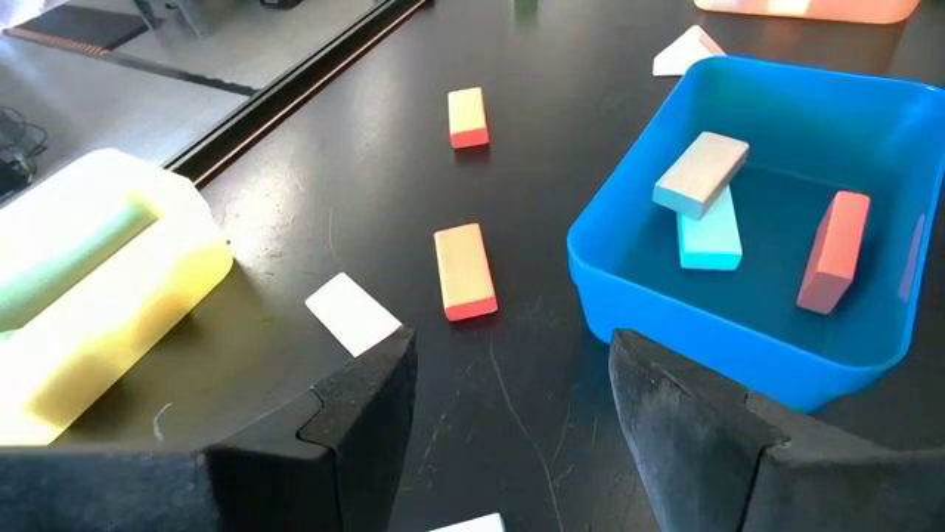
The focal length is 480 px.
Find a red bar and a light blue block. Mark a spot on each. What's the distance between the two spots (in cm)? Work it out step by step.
Red bar: at (834, 253), depth ≈ 22.9 cm
Light blue block: at (710, 235), depth ≈ 25.8 cm
Offset across the image ≈ 4.7 cm
Depth offset = 25.8 − 22.9 = 2.9 cm
Straight-line distance = √(offset across the image² + depth offset²) = √(4.7² + 2.9²) = 5.5 cm
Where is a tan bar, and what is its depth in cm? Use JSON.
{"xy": [702, 172], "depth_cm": 26.9}
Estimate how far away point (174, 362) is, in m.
0.29
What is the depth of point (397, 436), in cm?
8.7
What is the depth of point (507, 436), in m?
0.23
